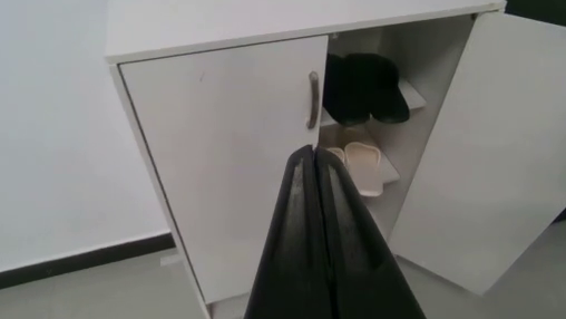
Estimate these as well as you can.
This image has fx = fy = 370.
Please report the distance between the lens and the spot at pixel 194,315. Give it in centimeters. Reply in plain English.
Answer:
Maybe 102 cm.
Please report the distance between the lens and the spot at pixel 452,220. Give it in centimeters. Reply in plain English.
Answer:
Maybe 80 cm.
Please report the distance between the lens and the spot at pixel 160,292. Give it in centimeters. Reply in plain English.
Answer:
Maybe 105 cm.
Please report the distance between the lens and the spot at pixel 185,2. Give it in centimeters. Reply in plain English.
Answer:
Maybe 49 cm.
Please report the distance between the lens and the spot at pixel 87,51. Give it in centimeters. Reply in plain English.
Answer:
Maybe 69 cm.
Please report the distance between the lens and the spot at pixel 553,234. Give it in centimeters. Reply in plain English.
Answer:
Maybe 123 cm.
